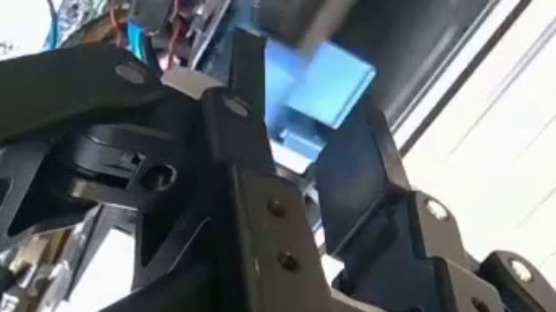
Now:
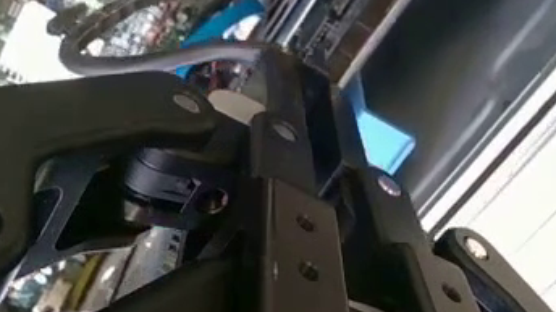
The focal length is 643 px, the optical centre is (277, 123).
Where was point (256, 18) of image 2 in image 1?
out of view
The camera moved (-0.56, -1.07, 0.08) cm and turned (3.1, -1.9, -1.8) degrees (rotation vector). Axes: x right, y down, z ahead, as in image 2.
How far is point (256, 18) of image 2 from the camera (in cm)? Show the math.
In image 1: out of view, so can't triangulate
Depth ~ 25.6 cm
